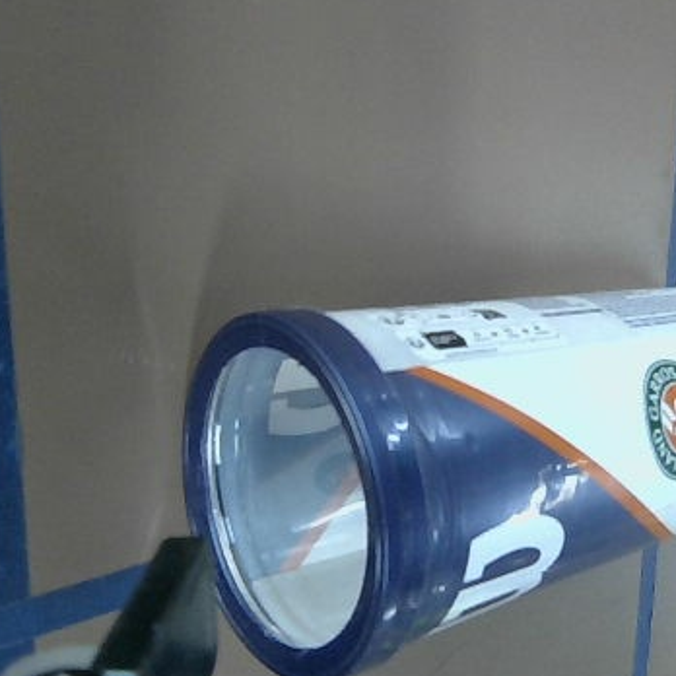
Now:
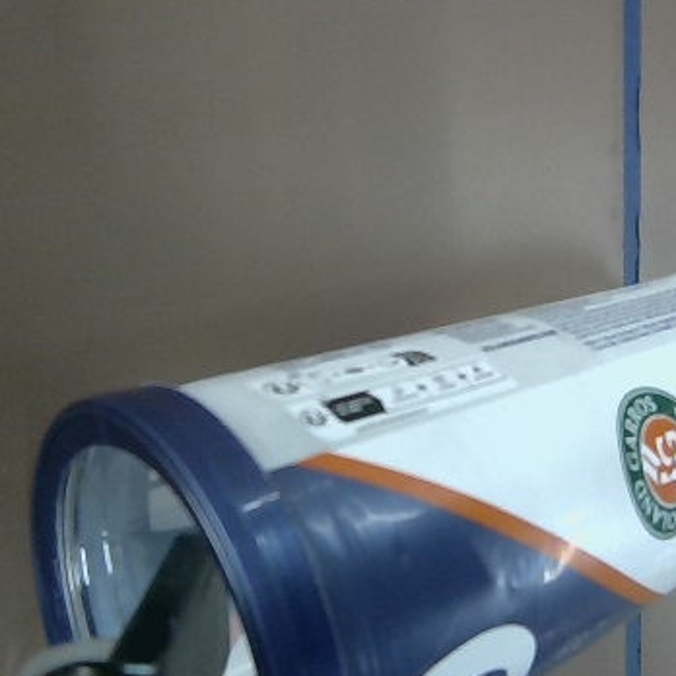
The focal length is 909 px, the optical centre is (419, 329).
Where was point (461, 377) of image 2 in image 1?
[524, 331]
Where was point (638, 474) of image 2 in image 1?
[656, 424]
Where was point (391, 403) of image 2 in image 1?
[471, 341]
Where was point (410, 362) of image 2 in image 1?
[486, 316]
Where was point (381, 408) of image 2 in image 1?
[464, 343]
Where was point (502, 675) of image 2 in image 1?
[536, 553]
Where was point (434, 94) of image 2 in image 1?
[520, 113]
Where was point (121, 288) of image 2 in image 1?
[268, 241]
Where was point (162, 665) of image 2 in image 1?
on the gripper
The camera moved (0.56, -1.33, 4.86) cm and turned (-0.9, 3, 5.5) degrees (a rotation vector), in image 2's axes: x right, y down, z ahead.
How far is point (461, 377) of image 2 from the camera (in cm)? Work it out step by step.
Same point in image 1: (524, 331)
Lens distortion: small
Without the rotation = (524, 331) rotated by (0.9, -3, -5.5) degrees = (475, 309)
Shift in y = 309 − 377 = -68 px
Pixels from centre = 309 − 329 = -20 px
Depth = (focal length × move down − pixels from centre × move ahead) / shift = (909 × (-1.33) − (-20) × 4.86) / (-68) = (-1208.97 − (-97.2)) / (-68) = -1111.77 / (-68) = 16.3 cm
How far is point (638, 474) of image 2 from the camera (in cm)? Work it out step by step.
Same point in image 1: (656, 424)
Lens distortion: small
Without the rotation = (656, 424) rotated by (0.9, -3, -5.5) degrees = (613, 388)
Shift in y = 388 − 474 = -86 px
Pixels from centre = 388 − 329 = 59 px
Depth = (focal length × move down − pixels from centre × move ahead) / shift = (909 × (-1.33) − 59 × 4.86) / (-86) = (-1208.97 − 286.74) / (-86) = -1495.71 / (-86) = 17.4 cm
